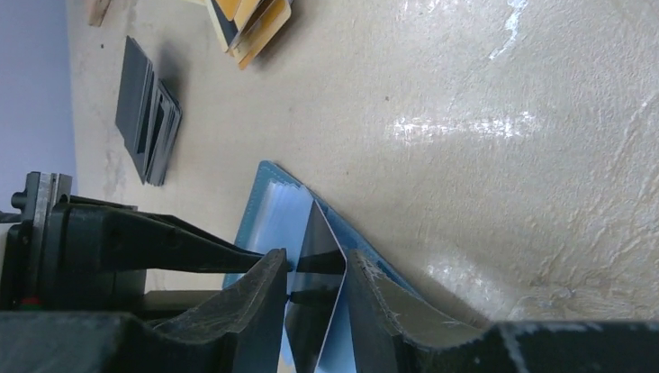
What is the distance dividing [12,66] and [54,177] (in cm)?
62.6

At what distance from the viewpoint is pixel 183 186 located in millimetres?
335

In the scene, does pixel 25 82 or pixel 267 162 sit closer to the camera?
pixel 267 162

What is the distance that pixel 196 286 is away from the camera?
0.329 meters

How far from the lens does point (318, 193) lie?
0.703ft

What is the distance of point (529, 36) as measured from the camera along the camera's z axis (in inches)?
5.28

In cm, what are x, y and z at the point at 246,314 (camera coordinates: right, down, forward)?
(-1.7, 2.6, 8.0)

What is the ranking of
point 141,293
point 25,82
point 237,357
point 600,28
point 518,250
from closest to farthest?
point 237,357
point 600,28
point 518,250
point 141,293
point 25,82

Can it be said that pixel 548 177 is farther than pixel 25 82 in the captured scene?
No

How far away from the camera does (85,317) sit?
3.3 cm

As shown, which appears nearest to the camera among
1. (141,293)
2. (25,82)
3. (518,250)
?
(518,250)

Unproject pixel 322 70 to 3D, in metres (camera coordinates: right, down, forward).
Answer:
(-0.004, -0.060, 0.205)

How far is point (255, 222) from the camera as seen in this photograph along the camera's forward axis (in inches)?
9.98

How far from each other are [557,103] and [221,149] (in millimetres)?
219

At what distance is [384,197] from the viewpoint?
182 mm

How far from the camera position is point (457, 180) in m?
0.156

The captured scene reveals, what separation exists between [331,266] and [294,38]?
126mm

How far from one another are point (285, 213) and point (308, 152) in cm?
3.9

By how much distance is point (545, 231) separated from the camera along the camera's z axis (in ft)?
0.442

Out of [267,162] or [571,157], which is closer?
[571,157]

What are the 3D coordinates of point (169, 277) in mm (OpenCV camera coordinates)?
(-154, 88, 371)

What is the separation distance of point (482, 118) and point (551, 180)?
0.033 meters

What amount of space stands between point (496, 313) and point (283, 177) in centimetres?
13.5
